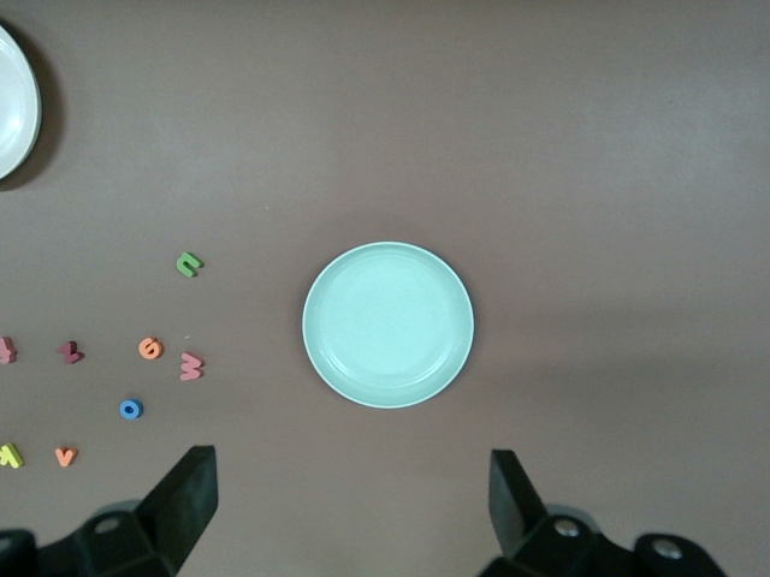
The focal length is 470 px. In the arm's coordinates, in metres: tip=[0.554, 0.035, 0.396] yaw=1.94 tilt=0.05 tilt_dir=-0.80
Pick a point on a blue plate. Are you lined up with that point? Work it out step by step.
Blue plate: at (389, 313)
Where the gripper would land: (389, 296)
Error right in the picture ~ -0.001 m
Error up in the picture ~ -0.020 m
Picture right, in the arm's axes = (cos(yaw), sin(yaw)) = (cos(1.94), sin(1.94)) = (-0.361, 0.933)
Picture up, in the arm's axes = (-sin(yaw), cos(yaw)) = (-0.933, -0.361)
Move = error right * picture right + error up * picture up = -0.001 * (-0.361, 0.933) + (-0.020) * (-0.933, -0.361) = (0.019, 0.006) m
Goal = tip + move = (0.554, 0.035) + (0.019, 0.006) = (0.573, 0.041) m
Length of the move = sqrt(0.019**2 + 0.006**2) = 0.01992 m
Lined up (within 0.02 m)? 0.01992 < 0.02, so yes
